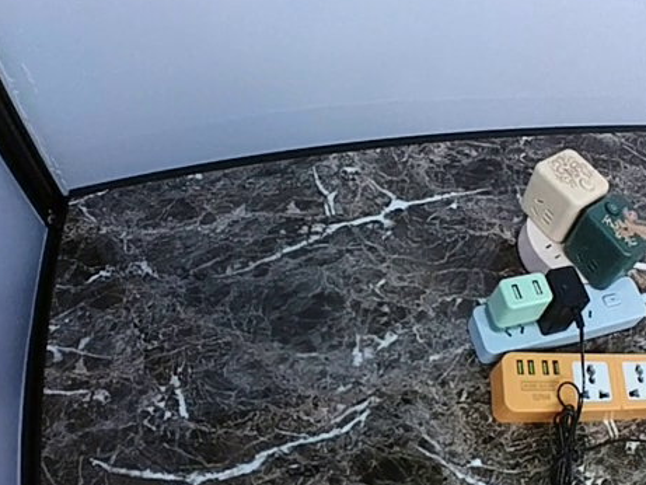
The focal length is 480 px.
(1) Give the depth of the spot at pixel column 348, row 408 relative to the camera. Measure in mm. Format: JSON
Solution: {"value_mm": 356}
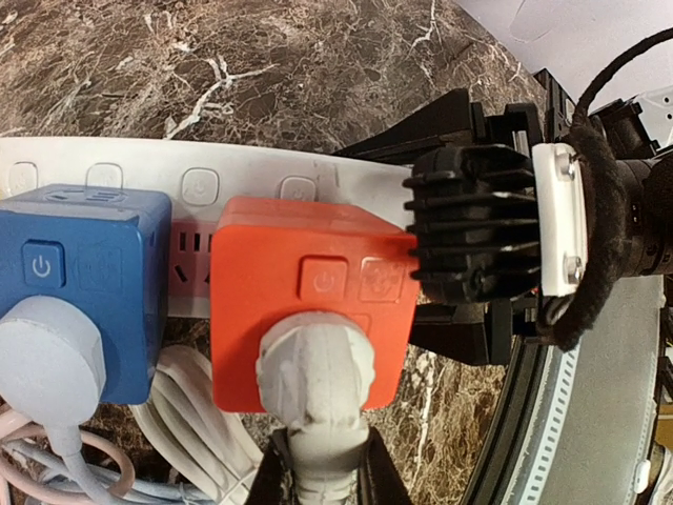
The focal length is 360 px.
(2) Give the depth of the spot at pixel column 371, row 100 relative to the camera. Measure in mm. Format: JSON
Solution: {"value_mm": 293}
